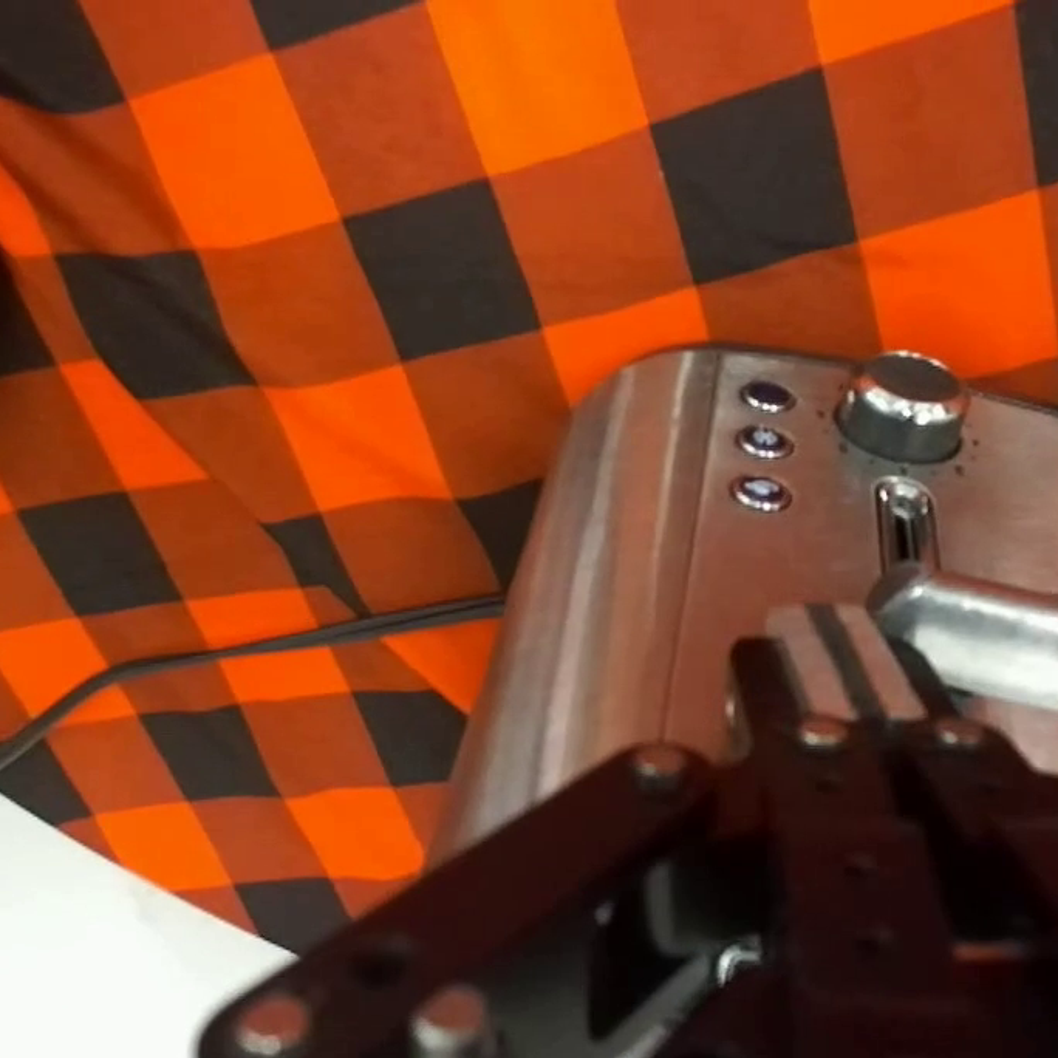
**Question:** How wide must the gripper open to fit around the knob? In mm, please.
**Answer:** 25

**Question:** Let me know the depth of the toaster. In mm, please.
**Answer:** 205

**Question:** Can you tell how far the knob is from the camera? In mm, please.
**Answer:** 234

